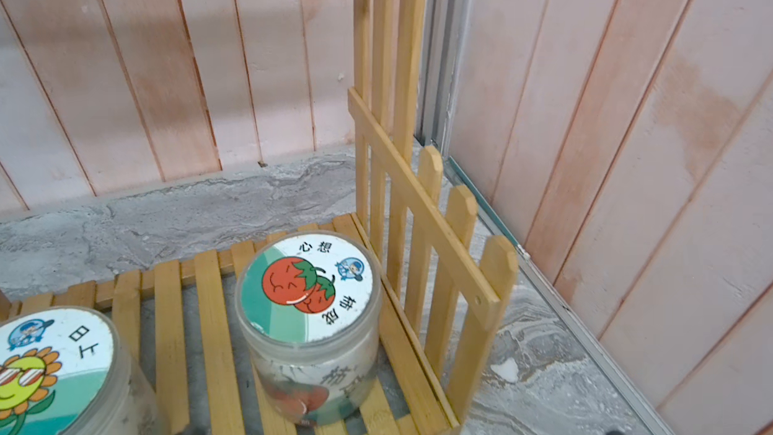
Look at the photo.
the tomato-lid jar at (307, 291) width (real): 74 millimetres
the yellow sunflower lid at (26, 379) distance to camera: 195 millimetres
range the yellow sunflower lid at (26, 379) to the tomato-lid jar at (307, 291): 134 millimetres
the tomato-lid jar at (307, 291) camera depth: 243 millimetres
